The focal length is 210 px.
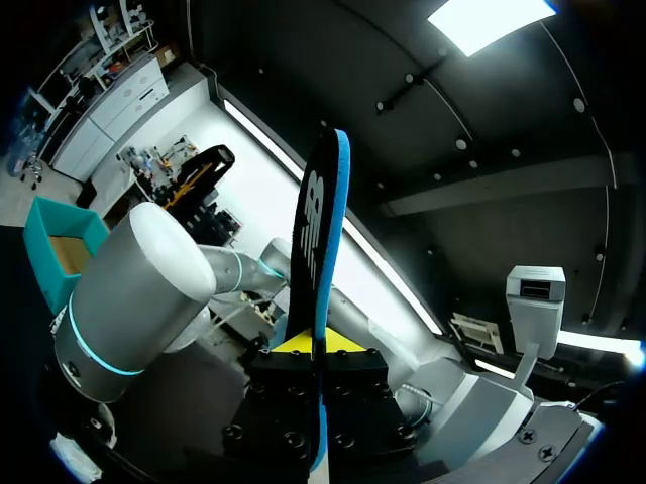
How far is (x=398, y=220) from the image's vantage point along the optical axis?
340.0 cm

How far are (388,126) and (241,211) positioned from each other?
2.277 m

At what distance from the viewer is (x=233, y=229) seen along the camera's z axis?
2614 millimetres

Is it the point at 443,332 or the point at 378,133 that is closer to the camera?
the point at 378,133

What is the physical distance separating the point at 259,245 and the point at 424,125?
261.6 cm

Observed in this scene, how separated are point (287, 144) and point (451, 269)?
132.79 inches

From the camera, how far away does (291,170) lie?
310.9cm

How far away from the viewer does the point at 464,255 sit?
9.012 feet

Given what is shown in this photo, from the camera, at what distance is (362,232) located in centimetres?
323.0

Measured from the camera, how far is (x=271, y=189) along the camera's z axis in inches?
121.74

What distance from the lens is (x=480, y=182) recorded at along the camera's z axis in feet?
4.787

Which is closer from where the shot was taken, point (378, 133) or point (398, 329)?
point (378, 133)

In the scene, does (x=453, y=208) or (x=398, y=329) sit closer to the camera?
(x=453, y=208)

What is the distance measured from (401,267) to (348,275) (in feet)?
2.956

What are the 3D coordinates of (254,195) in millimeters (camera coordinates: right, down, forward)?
(-986, -773, 2994)

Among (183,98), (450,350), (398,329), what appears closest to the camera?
(183,98)

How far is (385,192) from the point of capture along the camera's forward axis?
3.113 m

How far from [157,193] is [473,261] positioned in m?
4.637

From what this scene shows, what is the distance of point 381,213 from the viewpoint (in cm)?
327.5

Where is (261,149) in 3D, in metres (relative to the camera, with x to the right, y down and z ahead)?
(-0.958, -1.571, 3.092)

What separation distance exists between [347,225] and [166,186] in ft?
9.030

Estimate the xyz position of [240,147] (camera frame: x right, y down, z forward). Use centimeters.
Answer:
(-128.5, -158.7, 296.7)

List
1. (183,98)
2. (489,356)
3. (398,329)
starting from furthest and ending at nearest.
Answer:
(398,329) > (489,356) > (183,98)
